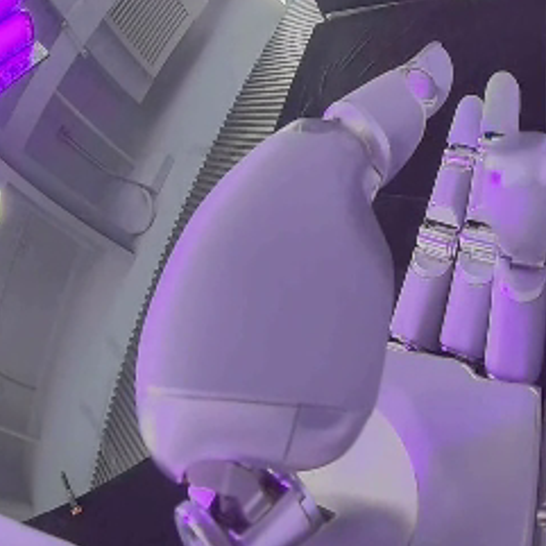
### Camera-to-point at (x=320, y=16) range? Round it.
The estimated depth of the point at (x=320, y=16) from the camera is 1.3 metres.

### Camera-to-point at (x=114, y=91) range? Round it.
The estimated depth of the point at (x=114, y=91) from the camera is 1.6 metres.

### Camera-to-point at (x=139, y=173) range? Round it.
The estimated depth of the point at (x=139, y=173) from the camera is 1.7 metres.

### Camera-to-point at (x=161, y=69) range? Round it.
The estimated depth of the point at (x=161, y=69) from the camera is 1.7 metres.

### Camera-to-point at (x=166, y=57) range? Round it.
The estimated depth of the point at (x=166, y=57) from the camera is 1.7 metres.

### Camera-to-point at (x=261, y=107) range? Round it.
The estimated depth of the point at (x=261, y=107) from the camera is 1.4 metres.

